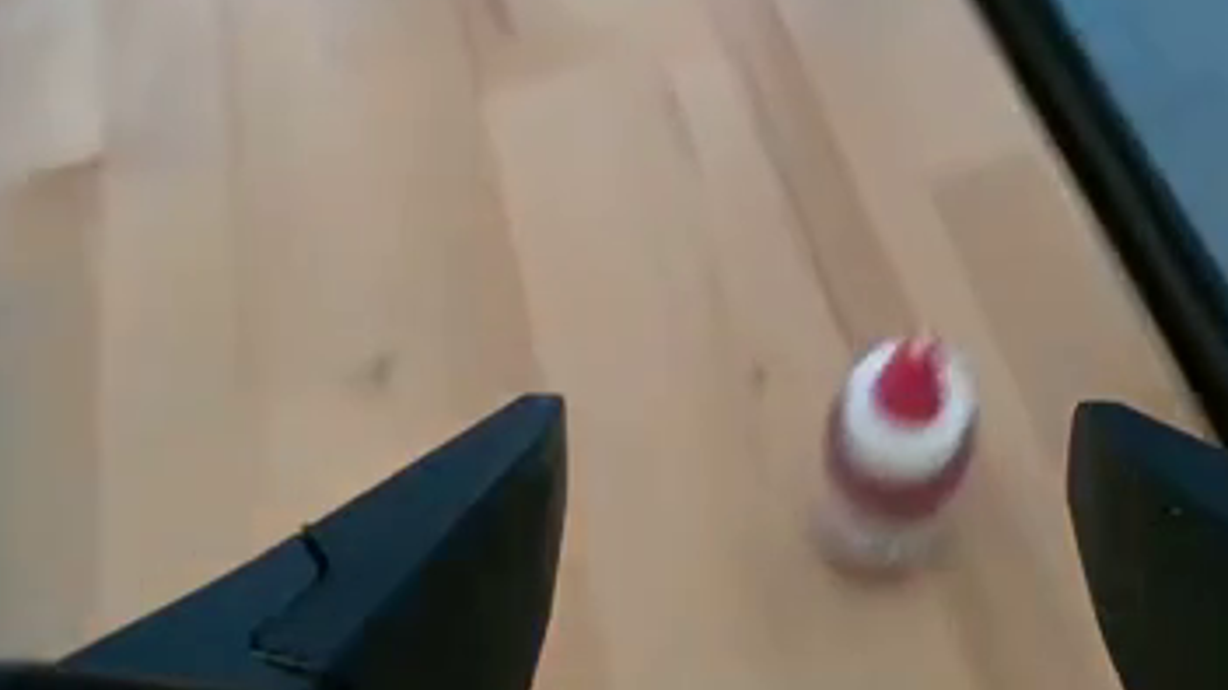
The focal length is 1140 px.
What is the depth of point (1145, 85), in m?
1.425
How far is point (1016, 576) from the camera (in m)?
0.322
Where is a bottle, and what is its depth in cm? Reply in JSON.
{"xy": [904, 411], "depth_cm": 24.4}
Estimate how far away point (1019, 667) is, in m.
0.309
